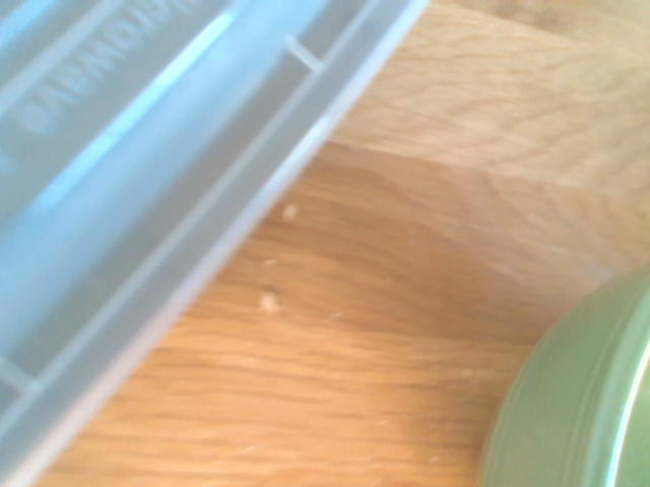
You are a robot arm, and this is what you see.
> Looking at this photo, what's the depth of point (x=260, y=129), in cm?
The depth is 9.6 centimeters.
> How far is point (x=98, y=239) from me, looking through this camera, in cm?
It's 8.4 centimeters away.
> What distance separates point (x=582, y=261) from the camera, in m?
Around 0.181 meters.
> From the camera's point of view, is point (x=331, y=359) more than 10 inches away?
No.
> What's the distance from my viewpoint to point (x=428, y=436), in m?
The depth is 0.156 meters.
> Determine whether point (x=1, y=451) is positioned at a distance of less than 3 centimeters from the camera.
No.
